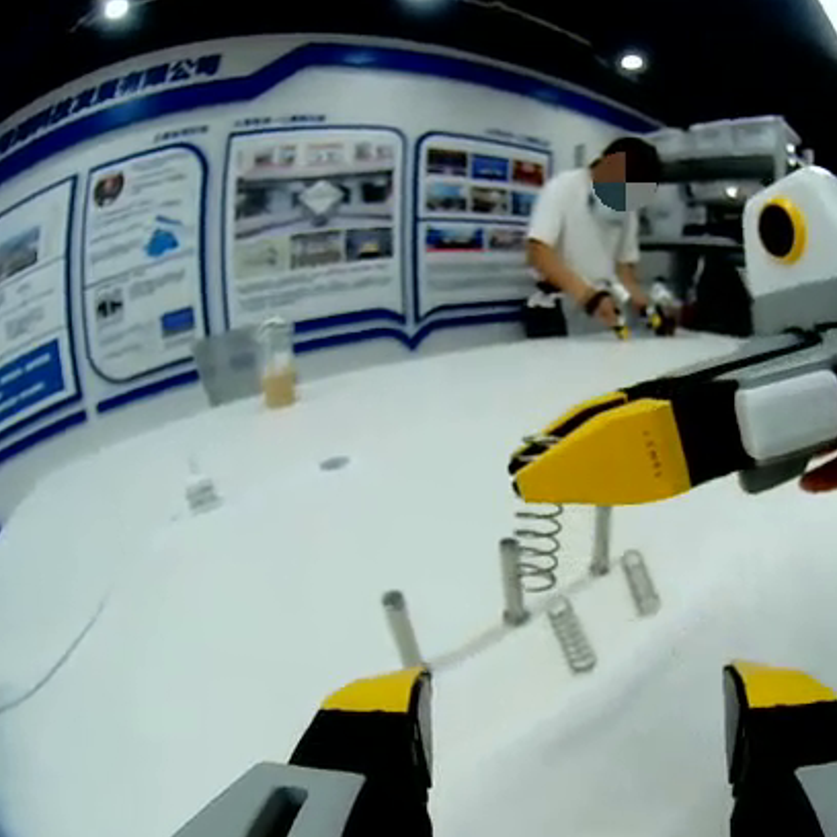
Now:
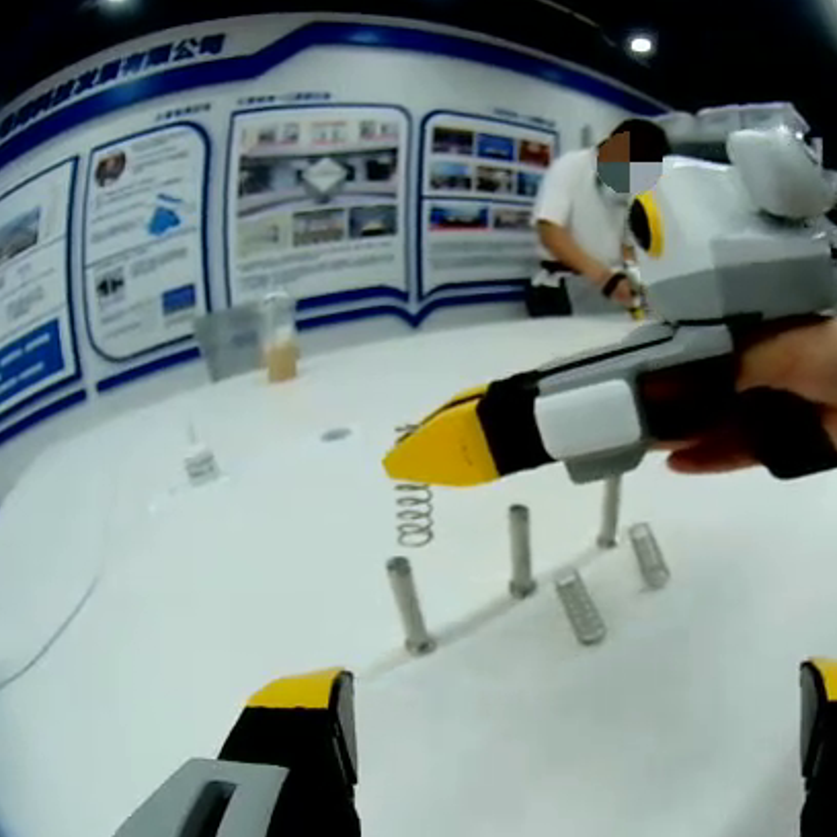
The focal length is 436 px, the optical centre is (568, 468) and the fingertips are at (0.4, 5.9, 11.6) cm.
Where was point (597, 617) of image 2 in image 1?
[589, 645]
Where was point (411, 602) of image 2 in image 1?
[406, 634]
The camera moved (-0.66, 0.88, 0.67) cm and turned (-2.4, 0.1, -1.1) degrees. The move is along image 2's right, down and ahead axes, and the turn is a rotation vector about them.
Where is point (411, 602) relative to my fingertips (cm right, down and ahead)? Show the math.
In image 1: (406, 634)
Lens distortion: too large to triangulate
Estimated depth ≈ 19.3 cm
Right of the camera ≈ -7.5 cm
Down from the camera ≈ 6.4 cm
From the fingertips = (right, down, depth) - fingertips = (-7.5, 6.4, 19.3) - (0.4, 5.9, 11.6) = (-7.9, 0.5, 7.7) cm
Is that point where the fingertips would close? no
